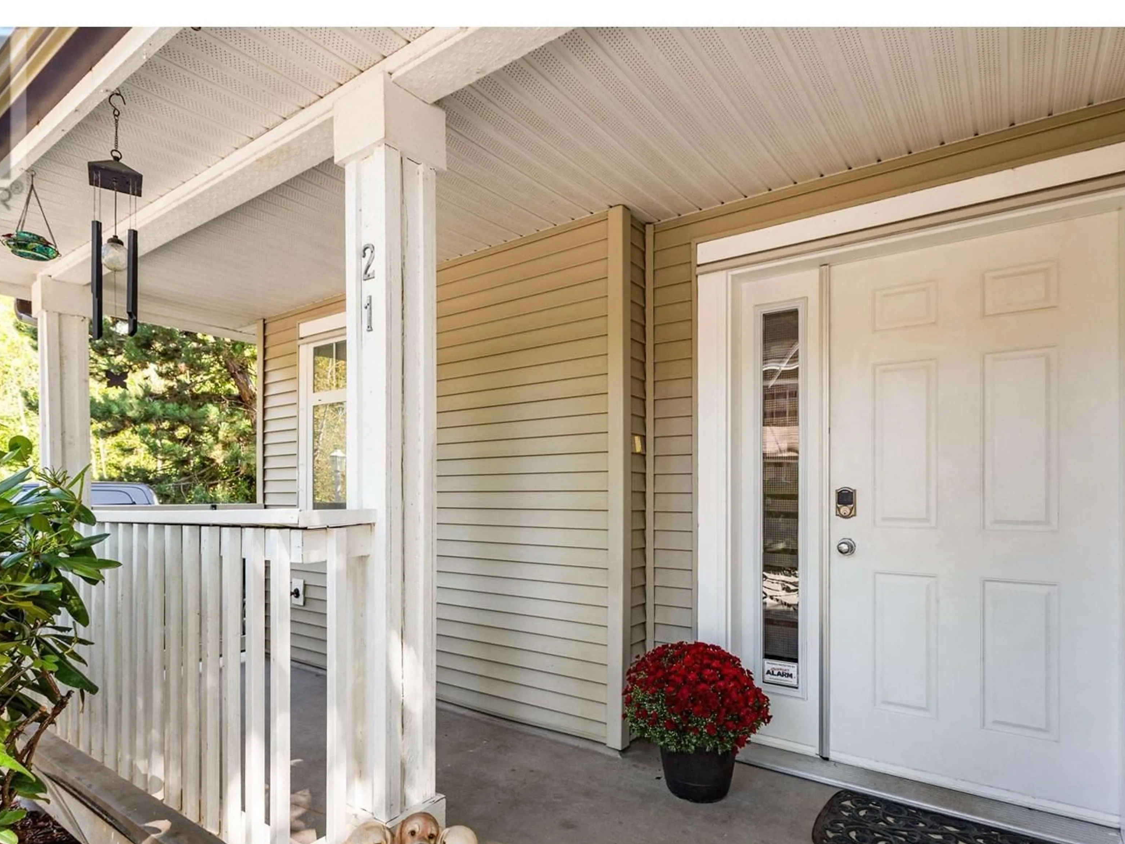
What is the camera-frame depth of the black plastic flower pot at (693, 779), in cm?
230.9
